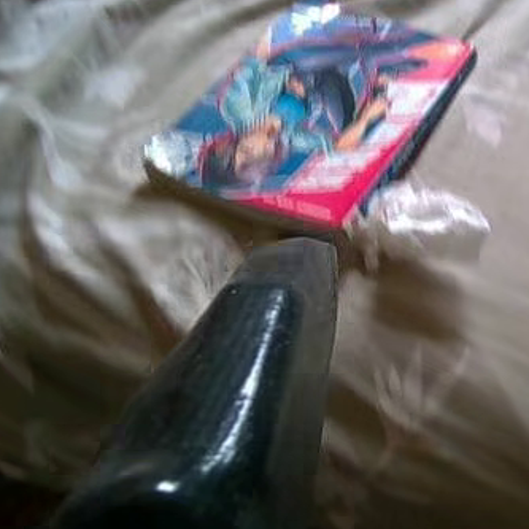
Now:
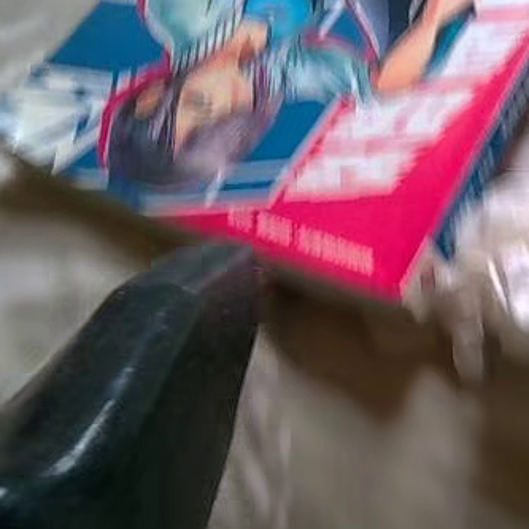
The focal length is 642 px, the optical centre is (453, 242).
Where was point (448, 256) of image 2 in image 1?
[364, 214]
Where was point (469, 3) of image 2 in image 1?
[383, 113]
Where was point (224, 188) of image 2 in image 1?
[261, 187]
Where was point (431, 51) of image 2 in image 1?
[362, 133]
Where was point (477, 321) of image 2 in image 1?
[375, 242]
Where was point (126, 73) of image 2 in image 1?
[209, 136]
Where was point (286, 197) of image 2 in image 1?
[291, 192]
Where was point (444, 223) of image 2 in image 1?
[363, 200]
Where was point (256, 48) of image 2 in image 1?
[276, 128]
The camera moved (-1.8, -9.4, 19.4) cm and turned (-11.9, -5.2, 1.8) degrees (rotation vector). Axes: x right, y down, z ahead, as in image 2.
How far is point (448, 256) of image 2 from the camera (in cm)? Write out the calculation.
Same point in image 1: (364, 214)
Lens distortion: small
Corrected for the turn = (364, 214) rotated by (11.9, 5.2, -1.8) degrees = (418, 80)
Disparity in y = 80 - 256 = -176 px
Pixels from centre = 80 - 242 = -162 px
Depth = (focal length × move down - pixels from centre × move ahead) / disparity = (642 × (-9.4) - (-162) × 19.4) / (-176) = (-6034.8 - (-3142.8)) / (-176) = -2892 / (-176) = 16.4 cm
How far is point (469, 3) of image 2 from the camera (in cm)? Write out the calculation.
Same point in image 1: (383, 113)
Lens distortion: small
Corrected for the turn = (383, 113) rotated by (11.9, 5.2, -1.8) degrees = (433, -31)
Disparity in x = 433 - 469 = -36 px
Pixels from centre = 433 - 453 = -20 px
Depth = (focal length × move right - pixels from centre × move ahead) / disparity = (642 × (-1.8) - (-20) × 19.4) / (-36) = (-1155.6 - (-388)) / (-36) = -767.6 / (-36) = 21.3 cm
